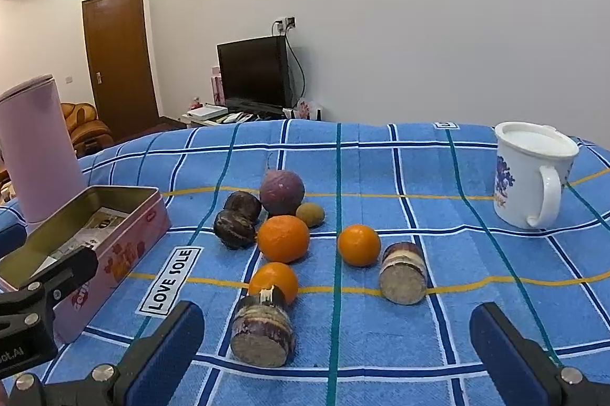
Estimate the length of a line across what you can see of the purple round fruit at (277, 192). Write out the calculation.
Physical size ≈ 4.8 cm
Opposite edges: (260, 192), (304, 192)
Size in the image = 304 - 260 = 44 px
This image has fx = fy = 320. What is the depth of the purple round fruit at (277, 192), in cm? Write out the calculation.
Distance from the camera = focal length · physical size / size in the image = 320 · 4.8 / 44 = 34.9 cm
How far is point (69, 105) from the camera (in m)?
2.686
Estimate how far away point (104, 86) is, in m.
3.188
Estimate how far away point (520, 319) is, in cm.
20.0
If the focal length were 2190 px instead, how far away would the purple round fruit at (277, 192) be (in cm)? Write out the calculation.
Distance from the camera = focal length · physical size / size in the image = 2190 · 4.8 / 44 = 238.9 cm
